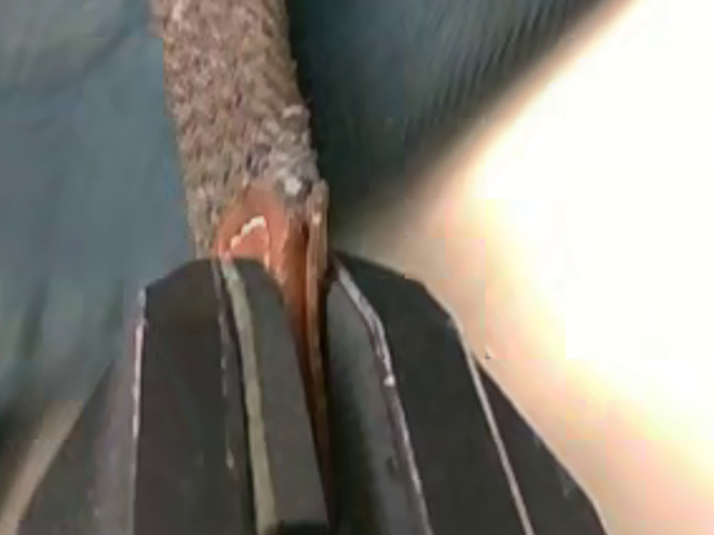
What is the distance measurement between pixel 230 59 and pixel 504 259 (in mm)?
41

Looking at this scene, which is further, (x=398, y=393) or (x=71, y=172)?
(x=71, y=172)

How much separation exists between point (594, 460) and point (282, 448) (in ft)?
0.14

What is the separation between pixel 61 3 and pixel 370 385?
0.471 ft

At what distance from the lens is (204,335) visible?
7.4cm

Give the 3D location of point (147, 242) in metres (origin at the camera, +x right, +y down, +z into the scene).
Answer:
(-0.032, -0.004, 0.149)

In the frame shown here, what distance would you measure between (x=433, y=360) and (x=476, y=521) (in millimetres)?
15

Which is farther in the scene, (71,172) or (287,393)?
(71,172)

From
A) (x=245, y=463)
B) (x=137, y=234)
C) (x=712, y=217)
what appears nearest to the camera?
(x=245, y=463)

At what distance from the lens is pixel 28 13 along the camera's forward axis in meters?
0.19

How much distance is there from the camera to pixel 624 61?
0.11 m

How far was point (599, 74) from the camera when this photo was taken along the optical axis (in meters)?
0.11

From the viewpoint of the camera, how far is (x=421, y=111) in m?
0.12

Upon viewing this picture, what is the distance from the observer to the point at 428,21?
0.411 feet

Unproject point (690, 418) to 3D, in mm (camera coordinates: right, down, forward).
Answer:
(30, 14, 95)

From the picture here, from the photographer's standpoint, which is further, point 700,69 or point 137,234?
point 137,234

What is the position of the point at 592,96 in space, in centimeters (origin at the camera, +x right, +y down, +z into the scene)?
(2.5, -1.9, 11.0)

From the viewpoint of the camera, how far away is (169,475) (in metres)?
0.06

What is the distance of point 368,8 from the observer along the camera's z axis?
13.1 cm

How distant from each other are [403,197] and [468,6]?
0.03 meters

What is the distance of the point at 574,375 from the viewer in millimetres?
103

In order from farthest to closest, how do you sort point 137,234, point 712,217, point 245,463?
point 137,234 → point 712,217 → point 245,463

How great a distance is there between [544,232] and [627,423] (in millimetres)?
23
